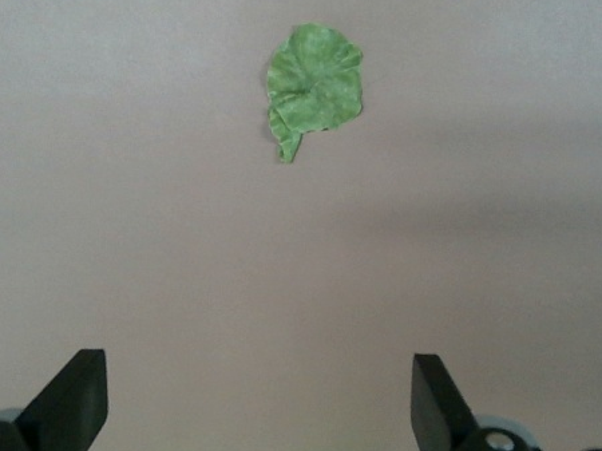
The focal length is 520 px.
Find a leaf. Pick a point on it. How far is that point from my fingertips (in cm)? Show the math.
Where the fingertips would meet: at (260, 379), depth ~ 16.4 cm
Leaf: at (313, 71), depth ~ 55.5 cm
Ahead = object depth - fingertip depth = 55.5 - 16.4 = 39.1 cm
Right of the fingertips ~ 3.2 cm
Down from the fingertips ~ -18.2 cm
Straight-line distance = sqrt(ahead**2 + right**2 + down**2) = sqrt(39.1**2 + 3.2**2 + (-18.2)**2) = 43.2 cm
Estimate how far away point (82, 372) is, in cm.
13.5
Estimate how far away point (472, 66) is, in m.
0.556
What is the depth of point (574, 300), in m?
0.600
